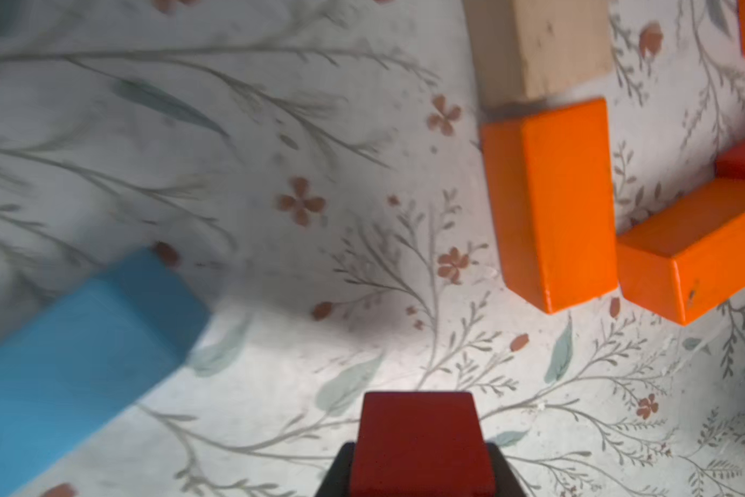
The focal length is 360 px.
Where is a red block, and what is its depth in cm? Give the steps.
Position in the image: (423, 486)
Opposite edges: (350, 485), (494, 485)
Size in pixels = 494 - 350 = 144 px
Real size ~ 2.9 cm
Distance from the camera = focal length * real size / size in pixels = 360 * 2.9 / 144 = 7.2 cm
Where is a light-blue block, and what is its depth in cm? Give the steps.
Position in the image: (56, 380)
Opposite edges: (16, 332), (90, 435)
Size in pixels = sqrt((90 - 16)**2 + (435 - 332)**2) = 127 px
Real size ~ 2.7 cm
Distance from the camera = focal length * real size / size in pixels = 360 * 2.7 / 127 = 7.7 cm
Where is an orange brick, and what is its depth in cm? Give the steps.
Position in the image: (544, 153)
Opposite edges: (542, 112), (570, 306)
Size in pixels = sqrt((570 - 542)**2 + (306 - 112)**2) = 196 px
Real size ~ 5.8 cm
Distance from the camera = focal length * real size / size in pixels = 360 * 5.8 / 196 = 10.7 cm
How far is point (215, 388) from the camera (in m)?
0.122
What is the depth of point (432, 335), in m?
0.141
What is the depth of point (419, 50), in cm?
11.6
